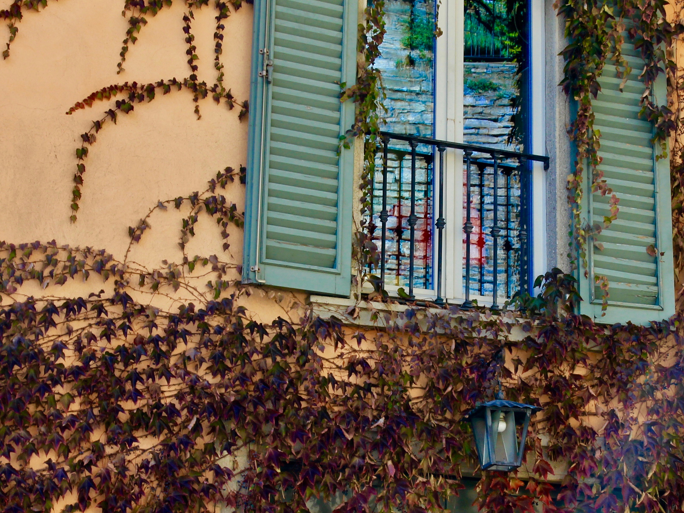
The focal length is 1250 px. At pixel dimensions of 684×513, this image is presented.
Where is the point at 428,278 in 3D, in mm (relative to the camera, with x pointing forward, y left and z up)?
(5440, -376, -97)

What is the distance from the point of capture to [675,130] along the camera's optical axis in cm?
576

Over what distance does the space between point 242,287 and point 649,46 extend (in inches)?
89.4

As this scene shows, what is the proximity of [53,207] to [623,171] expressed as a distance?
250 centimetres

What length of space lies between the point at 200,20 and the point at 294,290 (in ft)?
4.03

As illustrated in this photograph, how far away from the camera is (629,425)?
17.2 ft

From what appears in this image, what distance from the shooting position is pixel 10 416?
4.60 meters

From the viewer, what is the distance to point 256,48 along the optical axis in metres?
5.32

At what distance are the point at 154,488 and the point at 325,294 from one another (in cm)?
105

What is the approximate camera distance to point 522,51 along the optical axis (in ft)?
19.6

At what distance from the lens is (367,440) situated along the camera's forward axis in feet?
16.0

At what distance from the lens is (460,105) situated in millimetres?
5690

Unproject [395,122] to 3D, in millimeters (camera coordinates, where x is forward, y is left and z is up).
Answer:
(5646, -244, 600)

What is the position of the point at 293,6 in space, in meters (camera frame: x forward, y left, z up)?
(5.41, 0.20, 1.06)

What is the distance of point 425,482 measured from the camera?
488cm

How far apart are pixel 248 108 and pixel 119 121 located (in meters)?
0.53

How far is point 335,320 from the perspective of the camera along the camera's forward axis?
505 centimetres

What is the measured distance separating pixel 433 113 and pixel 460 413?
1432mm
